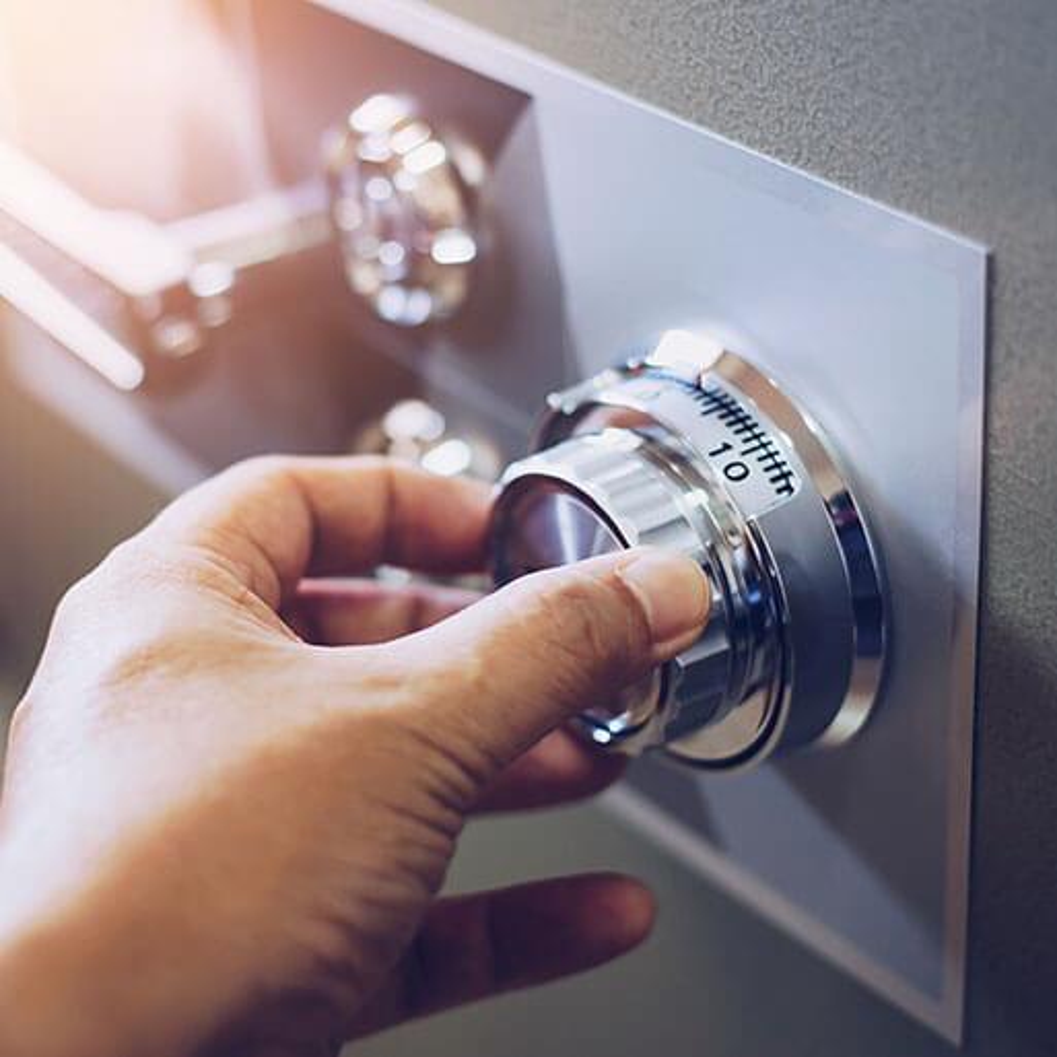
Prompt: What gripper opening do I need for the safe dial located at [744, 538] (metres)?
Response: About 0.080 m.

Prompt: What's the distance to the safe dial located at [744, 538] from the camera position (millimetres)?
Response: About 484 mm.

